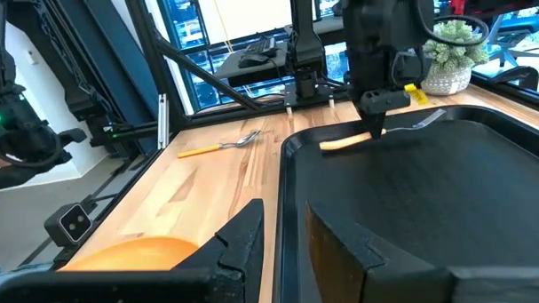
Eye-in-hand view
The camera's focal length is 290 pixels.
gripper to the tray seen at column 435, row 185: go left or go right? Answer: right
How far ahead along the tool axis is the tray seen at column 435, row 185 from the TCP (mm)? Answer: 240
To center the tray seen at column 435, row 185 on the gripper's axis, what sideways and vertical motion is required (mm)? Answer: right: 215 and down: 104
